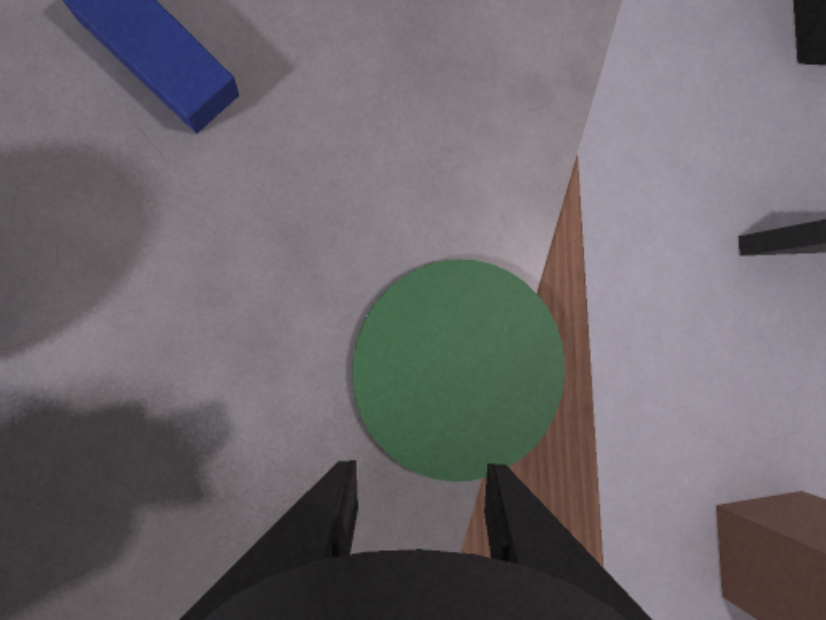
1. Determine how far the end effector tips are from the coaster seen at (458, 370).
(a) 2.9 cm
(b) 5.6 cm
(c) 10.5 cm
(d) 19.8 cm
c
2. Whether the block seen at (160, 55) is to the gripper's right.
(a) Yes
(b) No
b
3. You're looking through the wrist camera. How would you move to aim straight at pixel (417, 189)?
(a) left by 0.3 cm, down by 5.0 cm
(b) left by 0.3 cm, up by 5.0 cm
b
4. tcp to the block seen at (160, 55) along the approach axis, how far
(a) 5.2 cm
(b) 10.6 cm
(c) 7.4 cm
b
5. My fingers vs pixel (433, 110): how far apart, left to right in cm?
Right by 0.3 cm
6. how far is pixel (394, 263) away from the gripper tips
(a) 11.8 cm
(b) 6.1 cm
a
